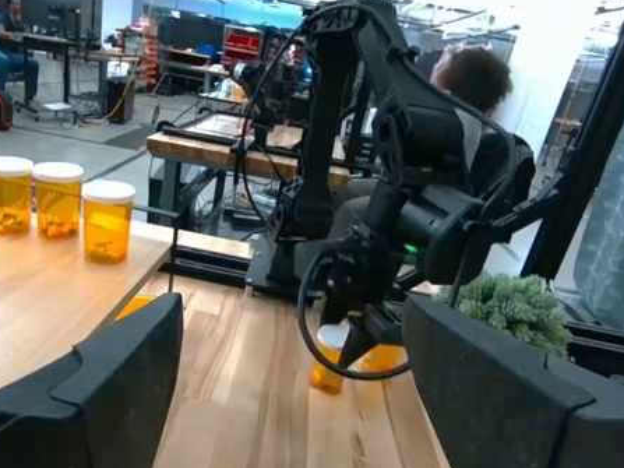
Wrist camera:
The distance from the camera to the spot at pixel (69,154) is 373.5 cm.
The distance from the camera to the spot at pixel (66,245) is 40.9 cm.
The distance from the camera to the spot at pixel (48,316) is 30.8 cm.
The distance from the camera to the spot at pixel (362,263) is 43.0 cm.
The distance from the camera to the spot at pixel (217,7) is 467.5 cm.
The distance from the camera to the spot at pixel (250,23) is 473.1 cm.
